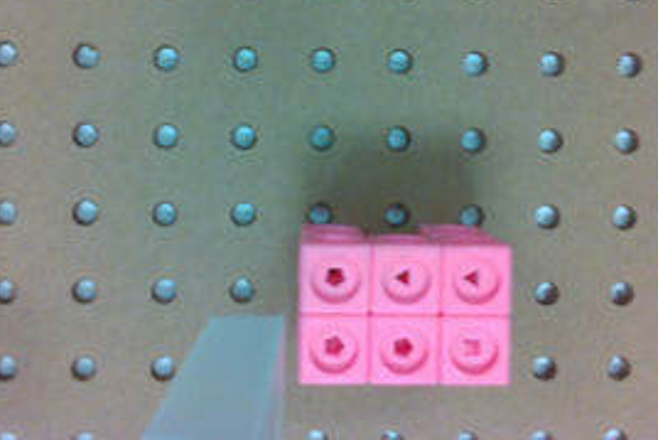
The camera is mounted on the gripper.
Give me the width of the pink block at 330,340, please. Roughly is fine. Use a full sentence.
Answer: Side to side, the width of the pink block at 330,340 is about 2 cm.
For this image, determine the depth of the pink block at 330,340. Roughly is fine. Use a full sentence.
Answer: Along the camera's viewing axis, the pink block at 330,340 is 20 cm out.
